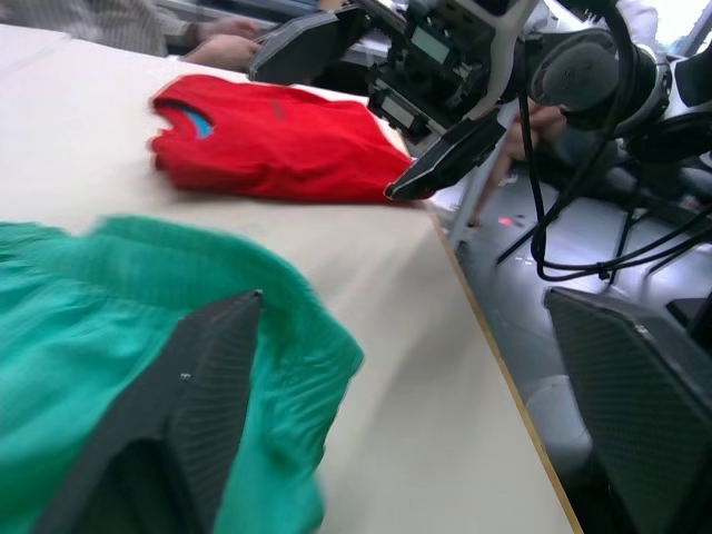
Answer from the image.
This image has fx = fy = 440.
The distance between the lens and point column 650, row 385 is 6.6 cm.
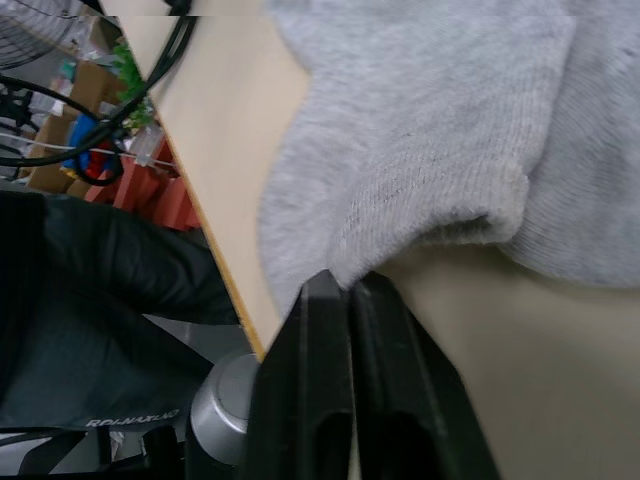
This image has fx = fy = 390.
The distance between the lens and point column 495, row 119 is 8.4 cm.
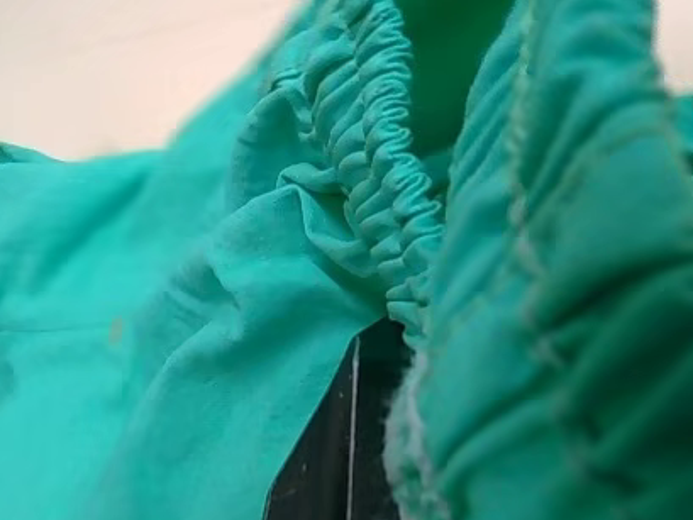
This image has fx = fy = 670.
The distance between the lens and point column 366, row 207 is 7.9 cm.
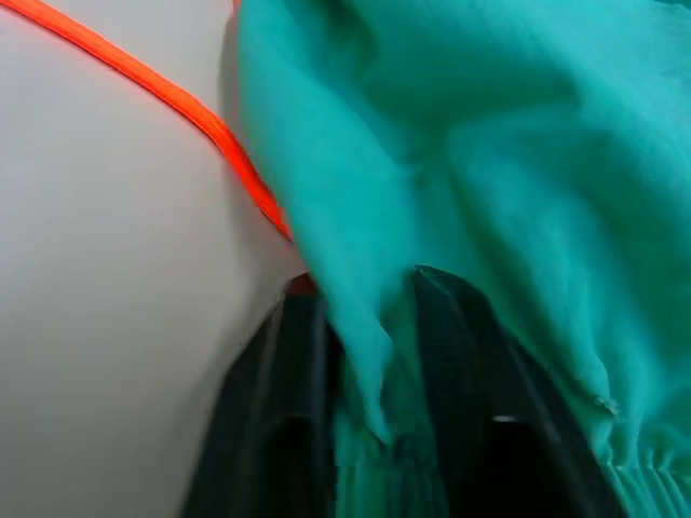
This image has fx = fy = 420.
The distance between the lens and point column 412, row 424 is 7.7 cm.
